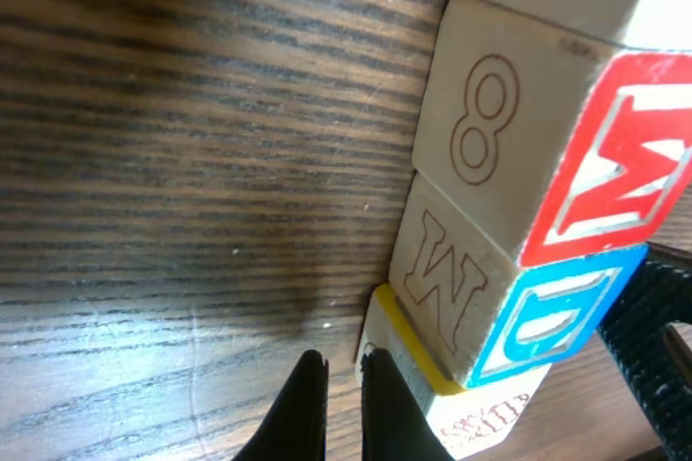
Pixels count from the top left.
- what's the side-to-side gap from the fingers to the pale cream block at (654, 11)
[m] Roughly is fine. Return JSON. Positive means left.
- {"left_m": -0.03}
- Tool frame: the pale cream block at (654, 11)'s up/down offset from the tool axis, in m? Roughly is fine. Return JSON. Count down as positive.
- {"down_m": -0.07}
